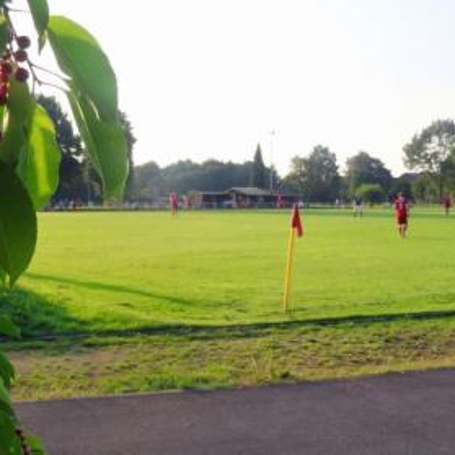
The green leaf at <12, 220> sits 0.66 m from the camera.
